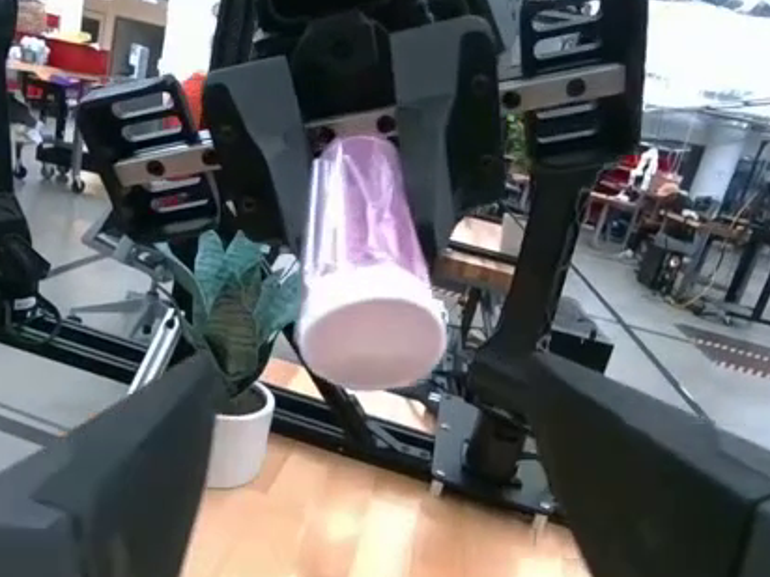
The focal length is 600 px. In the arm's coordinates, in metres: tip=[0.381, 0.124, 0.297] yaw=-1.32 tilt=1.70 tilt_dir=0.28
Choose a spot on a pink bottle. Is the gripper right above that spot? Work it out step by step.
Pink bottle: pixel (365, 264)
Going straight down, the gripper lands at: (383, 379)
Error right in the picture ≈ -0.007 m
Error up in the picture ≈ 0.010 m
Picture right, in the arm's axes = (cos(yaw), sin(yaw)) = (cos(-1.32), sin(-1.32)) = (0.248, -0.969)
Picture up, in the arm's axes = (-sin(yaw), cos(yaw)) = (0.969, 0.248)
Move = error right × picture right + error up × picture up = -0.007 × (0.248, -0.969) + 0.010 × (0.969, 0.248) = (0.008, 0.009) m
Goal = tip + move = (0.381, 0.124) + (0.008, 0.009) = (0.389, 0.133) m
Length of the move = √(0.008² + 0.009²) = 0.012 m
Lined up (within 0.02 m)? 0.012 < 0.02, so yes
